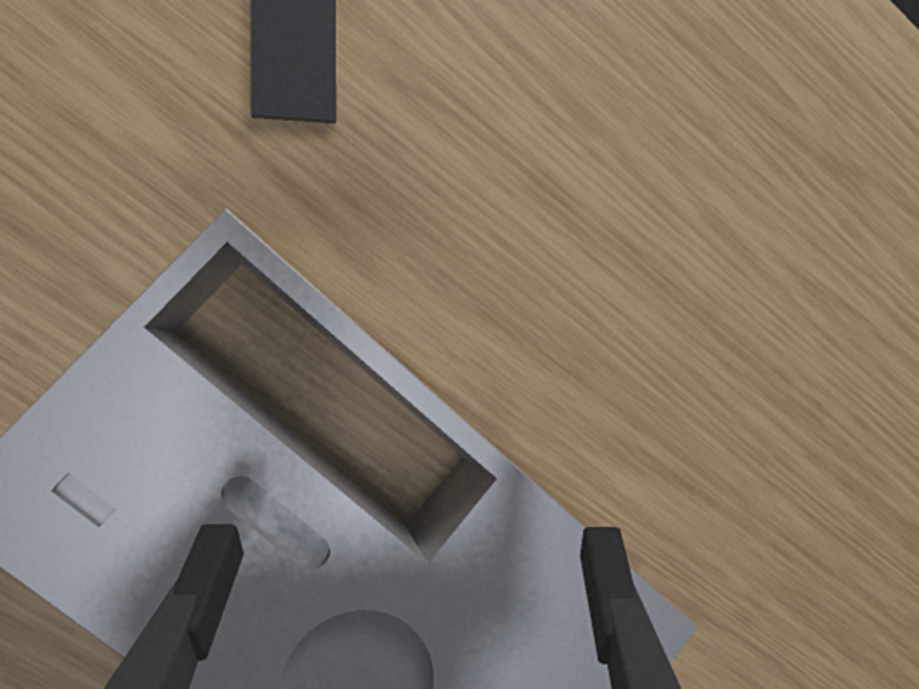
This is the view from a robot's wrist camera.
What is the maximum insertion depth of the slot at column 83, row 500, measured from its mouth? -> About 0.3 centimeters.
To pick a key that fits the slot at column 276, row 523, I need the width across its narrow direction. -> About 0.9 centimeters.
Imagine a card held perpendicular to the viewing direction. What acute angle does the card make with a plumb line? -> About 77°.
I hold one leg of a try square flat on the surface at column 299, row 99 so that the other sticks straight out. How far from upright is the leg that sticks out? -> About 0°.
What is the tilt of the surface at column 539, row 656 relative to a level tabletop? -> About 0°.
